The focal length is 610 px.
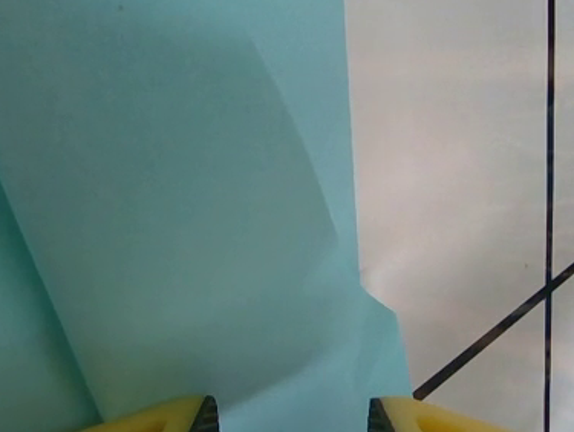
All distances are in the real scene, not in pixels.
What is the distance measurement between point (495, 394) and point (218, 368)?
0.332 ft

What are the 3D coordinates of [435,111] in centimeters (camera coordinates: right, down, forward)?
(3.1, -2.2, 12.5)

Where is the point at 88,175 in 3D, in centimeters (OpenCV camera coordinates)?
(-2.4, -0.5, 7.4)

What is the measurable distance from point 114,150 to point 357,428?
2.98 inches

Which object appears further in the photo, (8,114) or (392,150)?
(392,150)

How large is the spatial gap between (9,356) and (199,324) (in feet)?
0.09

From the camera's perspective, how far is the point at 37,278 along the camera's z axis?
74mm

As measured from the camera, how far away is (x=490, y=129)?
0.463 ft

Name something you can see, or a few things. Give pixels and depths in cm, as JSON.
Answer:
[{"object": "paper", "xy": [149, 184], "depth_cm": 8.0}]

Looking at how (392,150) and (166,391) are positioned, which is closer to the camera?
(166,391)

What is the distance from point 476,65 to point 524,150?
33 millimetres

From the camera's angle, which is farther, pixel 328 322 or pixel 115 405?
pixel 328 322

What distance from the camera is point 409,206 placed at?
0.12 meters

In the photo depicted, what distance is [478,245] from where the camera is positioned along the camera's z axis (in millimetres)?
146

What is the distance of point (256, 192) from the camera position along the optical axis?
9.2 centimetres

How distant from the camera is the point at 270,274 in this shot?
0.10 meters

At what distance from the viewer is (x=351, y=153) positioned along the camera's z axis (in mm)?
110

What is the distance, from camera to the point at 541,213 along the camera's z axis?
0.17 meters
